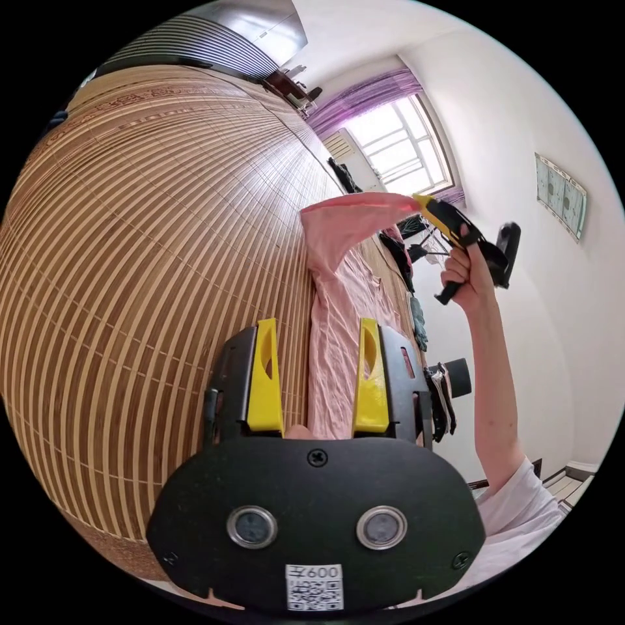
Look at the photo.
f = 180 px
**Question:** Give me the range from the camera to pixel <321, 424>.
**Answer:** around 274 millimeters

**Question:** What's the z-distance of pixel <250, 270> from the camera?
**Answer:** around 250 millimeters

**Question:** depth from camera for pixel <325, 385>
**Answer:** around 310 millimeters

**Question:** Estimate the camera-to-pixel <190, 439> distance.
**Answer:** around 133 millimeters

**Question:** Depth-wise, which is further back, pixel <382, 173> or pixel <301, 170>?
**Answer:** pixel <382, 173>

